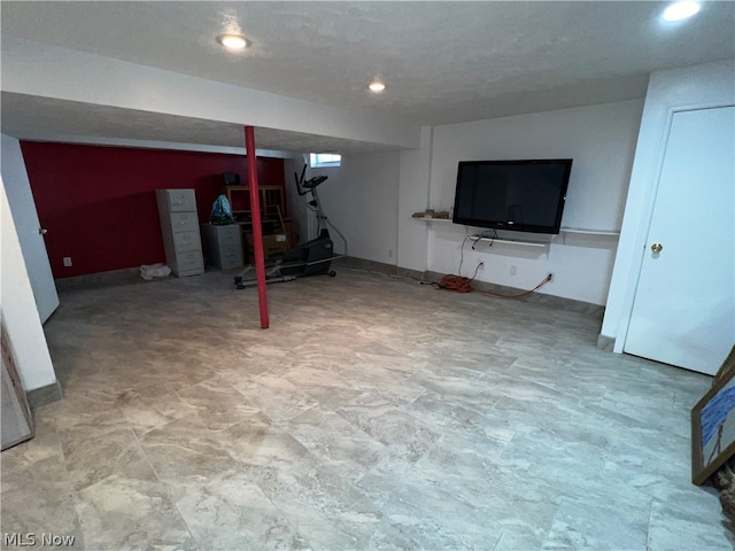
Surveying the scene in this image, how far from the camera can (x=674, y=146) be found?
7.71 ft

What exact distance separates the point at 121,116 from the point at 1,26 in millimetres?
836

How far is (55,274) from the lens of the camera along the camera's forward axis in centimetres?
453

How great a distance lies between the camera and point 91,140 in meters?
4.25

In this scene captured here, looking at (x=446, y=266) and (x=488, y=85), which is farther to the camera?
(x=446, y=266)

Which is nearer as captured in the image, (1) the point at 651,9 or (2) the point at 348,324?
(1) the point at 651,9

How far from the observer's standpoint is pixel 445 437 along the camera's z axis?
1.83 metres

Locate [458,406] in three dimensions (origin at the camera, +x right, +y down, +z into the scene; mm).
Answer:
(585, 842, 2092)

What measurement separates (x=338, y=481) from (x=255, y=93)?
2.93m

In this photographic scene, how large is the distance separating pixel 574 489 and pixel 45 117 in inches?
170

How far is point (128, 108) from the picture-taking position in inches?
88.9

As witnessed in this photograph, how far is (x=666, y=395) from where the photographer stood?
2197 millimetres

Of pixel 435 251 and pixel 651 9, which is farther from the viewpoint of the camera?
pixel 435 251

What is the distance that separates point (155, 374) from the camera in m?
2.45

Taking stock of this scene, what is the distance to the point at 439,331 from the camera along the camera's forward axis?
3207 mm

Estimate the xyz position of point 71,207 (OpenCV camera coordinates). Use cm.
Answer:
(-411, -95, 454)

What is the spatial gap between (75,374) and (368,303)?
2738mm

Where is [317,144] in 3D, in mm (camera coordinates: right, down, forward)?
(-634, -1670, 4148)

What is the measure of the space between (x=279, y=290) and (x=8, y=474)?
10.2 feet

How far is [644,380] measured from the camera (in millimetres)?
2377

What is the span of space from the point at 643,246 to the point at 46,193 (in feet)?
22.1

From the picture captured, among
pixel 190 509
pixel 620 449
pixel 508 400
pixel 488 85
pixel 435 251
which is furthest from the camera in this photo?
pixel 435 251

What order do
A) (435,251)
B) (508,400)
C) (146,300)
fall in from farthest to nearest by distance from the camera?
(435,251) → (146,300) → (508,400)
